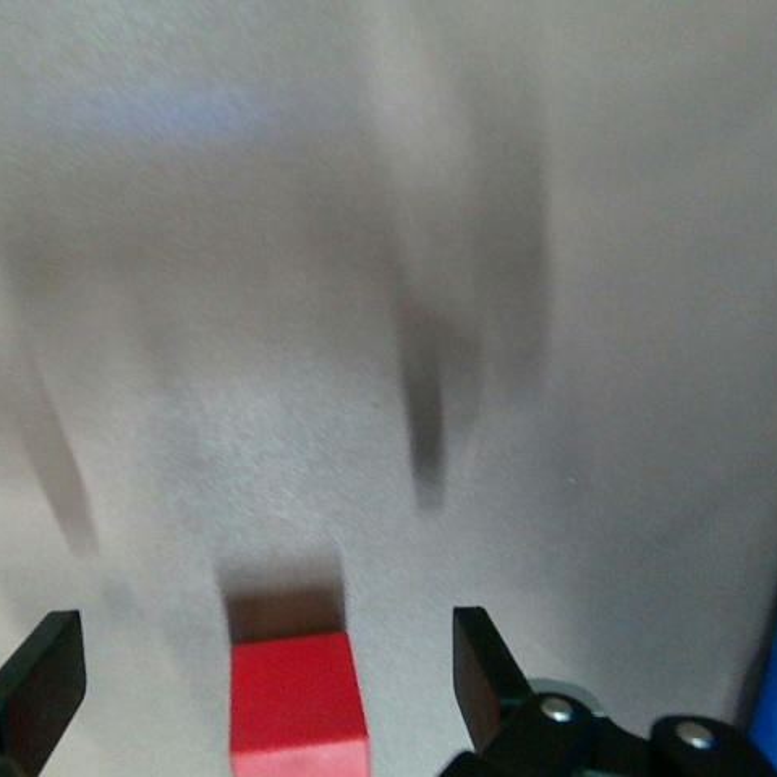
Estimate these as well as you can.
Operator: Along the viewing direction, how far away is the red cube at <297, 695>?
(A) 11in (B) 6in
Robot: B
